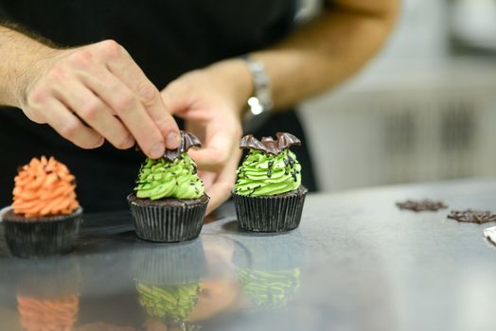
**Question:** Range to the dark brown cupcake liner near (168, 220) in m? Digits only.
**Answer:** 0.993

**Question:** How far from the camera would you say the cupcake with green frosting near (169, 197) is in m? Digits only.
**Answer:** 1.001

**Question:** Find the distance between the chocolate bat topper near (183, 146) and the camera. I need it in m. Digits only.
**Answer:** 1.001

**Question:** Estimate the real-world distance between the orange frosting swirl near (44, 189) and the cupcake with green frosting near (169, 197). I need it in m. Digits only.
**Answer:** 0.109

